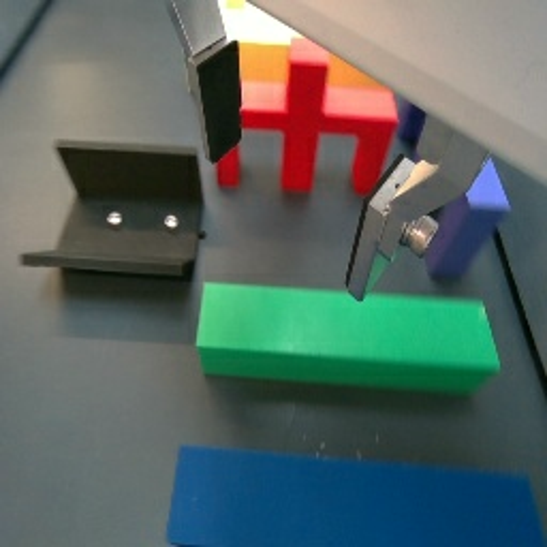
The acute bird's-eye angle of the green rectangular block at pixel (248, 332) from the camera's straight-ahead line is 89 deg.
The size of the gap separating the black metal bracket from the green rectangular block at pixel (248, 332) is 2.1 cm.
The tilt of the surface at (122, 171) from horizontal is 88 deg.
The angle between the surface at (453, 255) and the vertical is 1 deg.
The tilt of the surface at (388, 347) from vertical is 90 deg.
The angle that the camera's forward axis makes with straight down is 34 deg.
